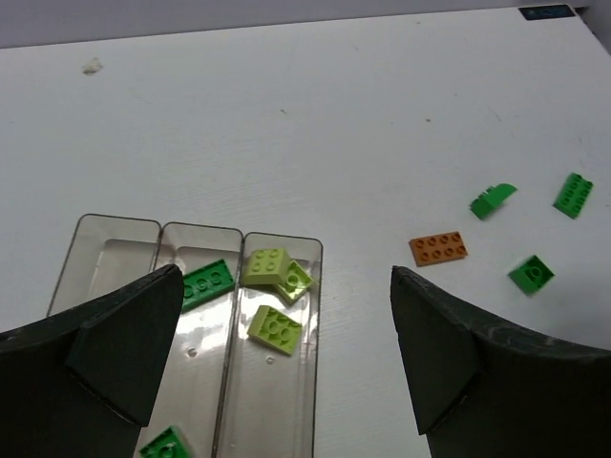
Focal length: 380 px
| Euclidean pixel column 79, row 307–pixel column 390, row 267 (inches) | 14.8 |
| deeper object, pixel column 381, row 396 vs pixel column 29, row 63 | pixel column 29, row 63 |
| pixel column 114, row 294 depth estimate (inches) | 4.2 |
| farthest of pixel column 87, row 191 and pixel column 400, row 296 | pixel column 87, row 191 |
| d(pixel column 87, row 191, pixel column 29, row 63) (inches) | 8.6 |
